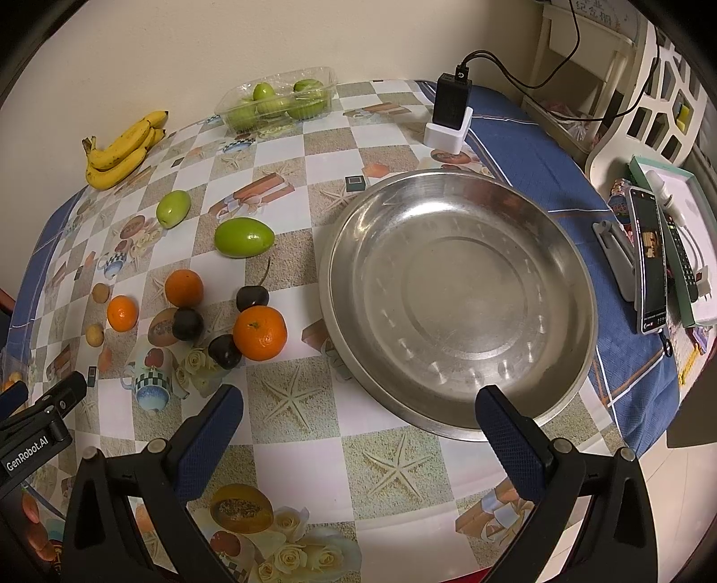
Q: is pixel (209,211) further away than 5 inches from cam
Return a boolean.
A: True
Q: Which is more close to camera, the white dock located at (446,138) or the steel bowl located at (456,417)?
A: The steel bowl.
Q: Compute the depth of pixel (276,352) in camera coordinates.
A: 7.3 inches.
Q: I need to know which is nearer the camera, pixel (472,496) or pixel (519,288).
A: Pixel (472,496).
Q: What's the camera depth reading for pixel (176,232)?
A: 10.5 inches.
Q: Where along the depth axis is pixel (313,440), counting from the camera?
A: 6.9 inches.
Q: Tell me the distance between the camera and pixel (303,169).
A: 11.3 inches.
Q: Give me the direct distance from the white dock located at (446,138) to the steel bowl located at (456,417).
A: 12.1 inches.
